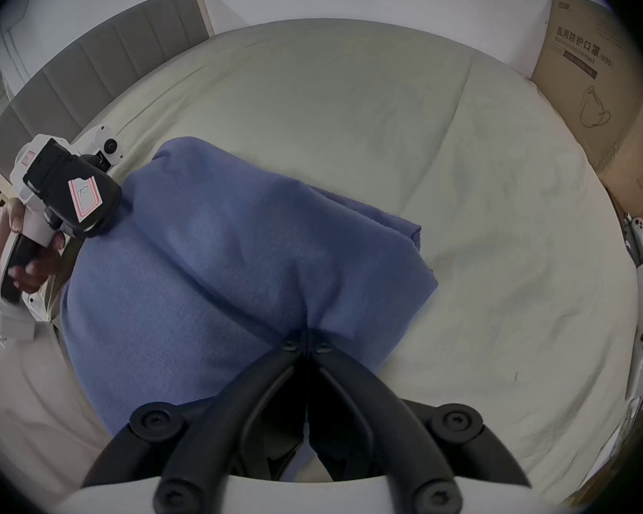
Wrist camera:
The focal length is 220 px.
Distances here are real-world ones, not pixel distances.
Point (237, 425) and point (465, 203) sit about 7 in from each other.
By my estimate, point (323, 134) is 6 in from the camera.
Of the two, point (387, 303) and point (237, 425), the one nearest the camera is point (237, 425).
